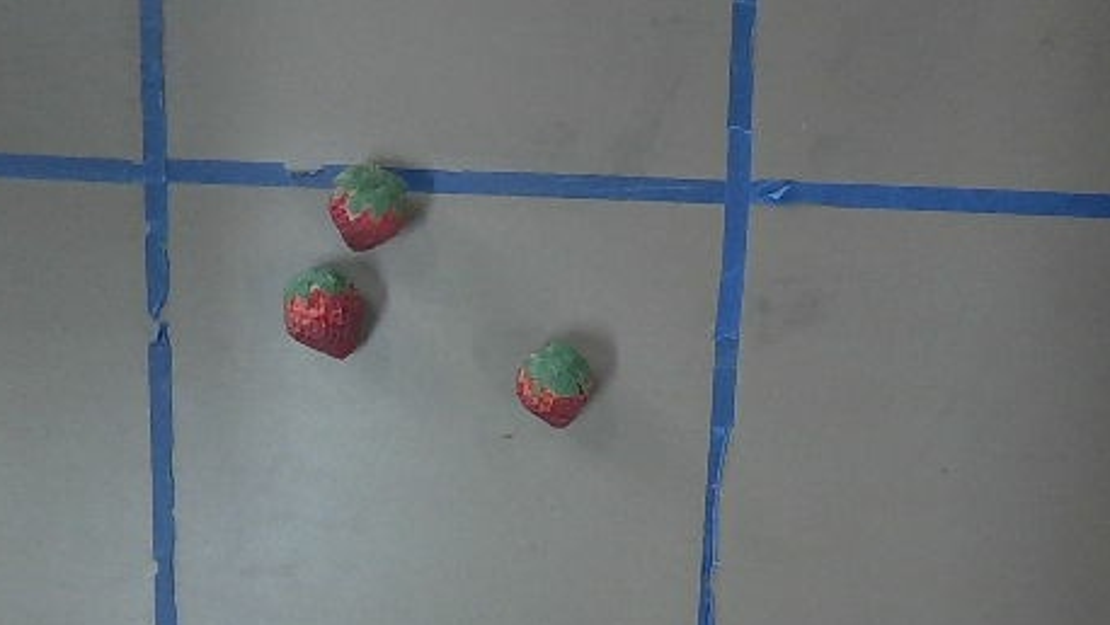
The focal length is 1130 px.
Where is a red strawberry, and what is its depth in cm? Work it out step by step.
Position in the image: (323, 306)
Edges: (288, 296), (365, 325)
Span in the image = √((365 − 288)² + (325 − 296)²) = 82 px
True span ≈ 3.3 cm
Depth = focal length × true span / span in the image = 1130 × 3.3 / 82 = 45.5 cm
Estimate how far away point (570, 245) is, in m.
0.478
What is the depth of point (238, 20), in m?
0.463
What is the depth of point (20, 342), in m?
0.485
